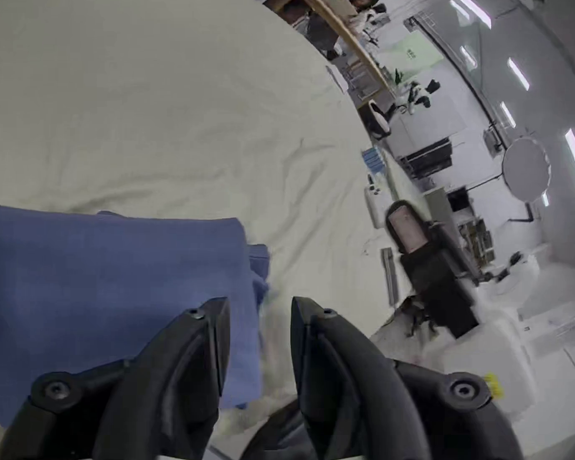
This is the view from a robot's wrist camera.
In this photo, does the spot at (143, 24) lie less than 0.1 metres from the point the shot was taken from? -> no
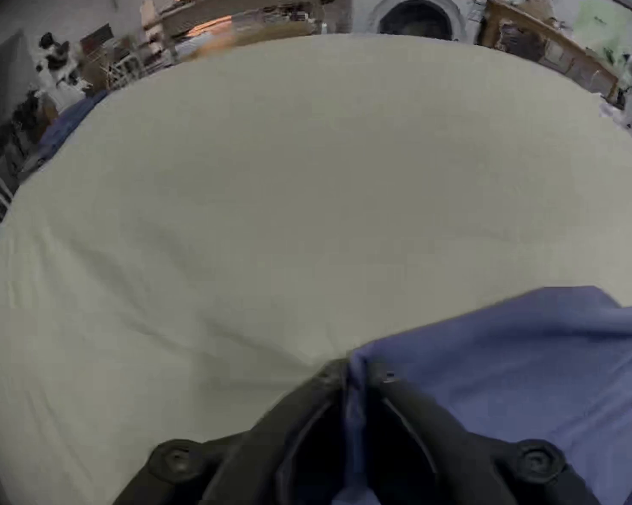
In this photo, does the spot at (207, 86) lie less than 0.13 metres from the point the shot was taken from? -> no
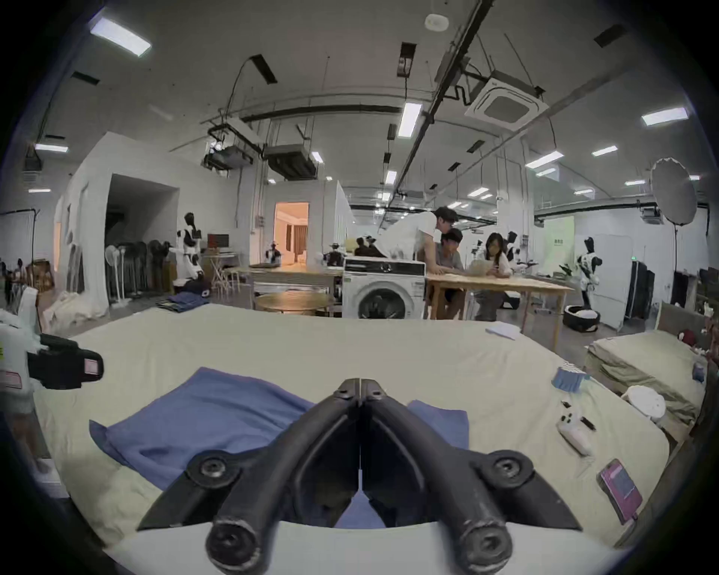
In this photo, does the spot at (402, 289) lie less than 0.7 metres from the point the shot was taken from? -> no
